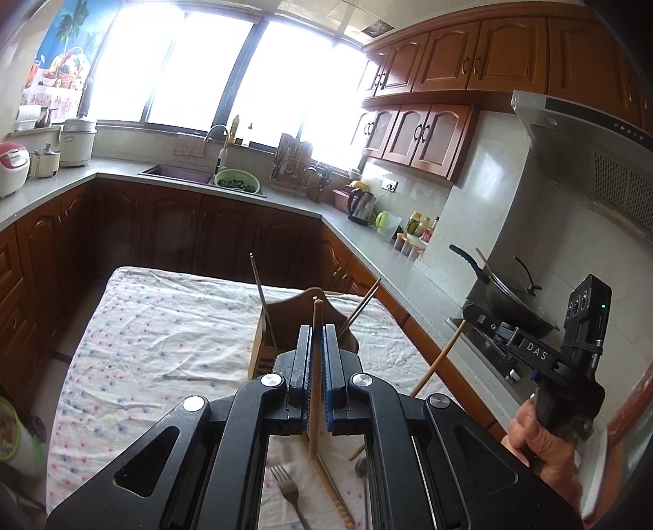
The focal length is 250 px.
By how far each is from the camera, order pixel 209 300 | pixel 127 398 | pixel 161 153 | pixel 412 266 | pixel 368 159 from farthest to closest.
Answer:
pixel 368 159
pixel 161 153
pixel 412 266
pixel 209 300
pixel 127 398

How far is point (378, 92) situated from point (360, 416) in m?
1.846

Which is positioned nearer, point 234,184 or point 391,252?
point 391,252

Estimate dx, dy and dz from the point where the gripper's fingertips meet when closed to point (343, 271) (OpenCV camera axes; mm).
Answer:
(139, -16, 1079)

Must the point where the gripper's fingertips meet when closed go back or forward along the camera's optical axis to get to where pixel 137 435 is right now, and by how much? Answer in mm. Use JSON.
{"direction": "forward", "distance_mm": 86}

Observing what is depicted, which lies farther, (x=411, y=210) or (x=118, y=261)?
(x=411, y=210)

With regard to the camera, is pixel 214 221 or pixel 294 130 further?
pixel 294 130

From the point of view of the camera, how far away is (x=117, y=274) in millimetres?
473

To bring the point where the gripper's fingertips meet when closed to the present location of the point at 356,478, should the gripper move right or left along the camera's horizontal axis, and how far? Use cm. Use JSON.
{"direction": "right", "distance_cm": 6.3}

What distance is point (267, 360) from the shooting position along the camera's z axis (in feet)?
1.095

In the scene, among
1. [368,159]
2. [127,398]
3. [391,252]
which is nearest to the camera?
[127,398]

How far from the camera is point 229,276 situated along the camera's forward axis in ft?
5.000

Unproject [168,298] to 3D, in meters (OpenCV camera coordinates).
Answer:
(-0.321, 0.068, 0.487)

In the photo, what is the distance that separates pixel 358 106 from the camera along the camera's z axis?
1.764 meters

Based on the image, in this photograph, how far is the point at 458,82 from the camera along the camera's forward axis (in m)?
0.769

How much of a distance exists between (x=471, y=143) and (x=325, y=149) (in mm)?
1362

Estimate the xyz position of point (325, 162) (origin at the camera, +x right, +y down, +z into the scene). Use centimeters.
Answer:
(10.2, -91.4, 206.4)

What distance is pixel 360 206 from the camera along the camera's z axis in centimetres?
162.6

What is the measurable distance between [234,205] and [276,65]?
134.0 centimetres

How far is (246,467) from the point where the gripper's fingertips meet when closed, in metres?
0.090

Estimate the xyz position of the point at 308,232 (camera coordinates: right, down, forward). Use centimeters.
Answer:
(-3.6, -21.3, 153.6)

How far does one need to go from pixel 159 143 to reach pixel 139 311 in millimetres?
1627

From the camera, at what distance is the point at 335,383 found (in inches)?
3.06

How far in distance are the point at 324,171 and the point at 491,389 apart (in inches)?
65.83

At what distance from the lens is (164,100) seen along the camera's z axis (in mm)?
1415

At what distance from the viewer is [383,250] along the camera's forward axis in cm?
124.7

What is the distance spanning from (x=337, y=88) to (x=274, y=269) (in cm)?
165.2
